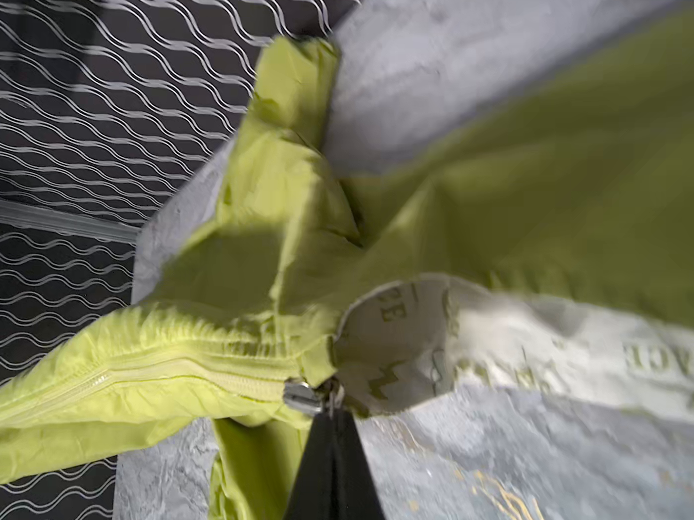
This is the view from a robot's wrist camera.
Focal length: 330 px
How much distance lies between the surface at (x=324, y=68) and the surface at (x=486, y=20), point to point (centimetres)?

18.0 centimeters.

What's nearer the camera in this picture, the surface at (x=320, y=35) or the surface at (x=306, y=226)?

The surface at (x=306, y=226).

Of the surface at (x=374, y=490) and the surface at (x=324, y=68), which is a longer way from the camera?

The surface at (x=324, y=68).

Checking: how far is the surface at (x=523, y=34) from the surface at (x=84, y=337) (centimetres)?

41.3 centimeters.

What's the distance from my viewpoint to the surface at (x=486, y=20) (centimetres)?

27.1 centimeters.

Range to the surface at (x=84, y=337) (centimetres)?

26.7 centimeters.

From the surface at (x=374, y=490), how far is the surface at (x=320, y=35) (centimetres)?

50.5 centimeters.

